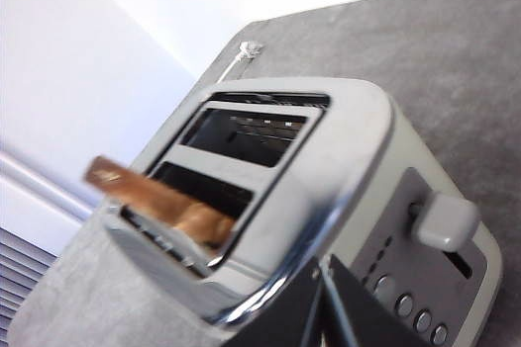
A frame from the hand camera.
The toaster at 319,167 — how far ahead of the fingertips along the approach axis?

99 millimeters.

